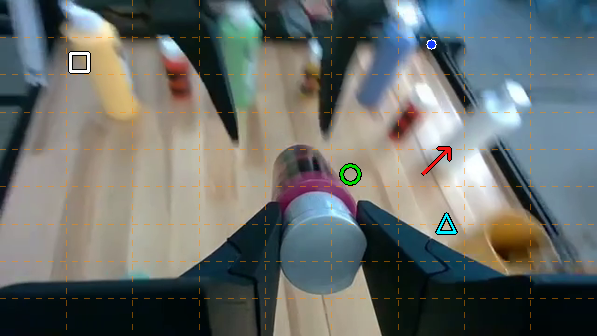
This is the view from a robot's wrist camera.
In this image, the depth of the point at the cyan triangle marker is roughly 446 mm.
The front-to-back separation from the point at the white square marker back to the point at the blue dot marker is 172 mm.
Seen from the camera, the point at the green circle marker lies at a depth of 464 mm.
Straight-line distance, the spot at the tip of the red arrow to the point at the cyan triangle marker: 114 mm.
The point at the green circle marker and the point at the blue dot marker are 403 mm apart.
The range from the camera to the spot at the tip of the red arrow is 465 mm.
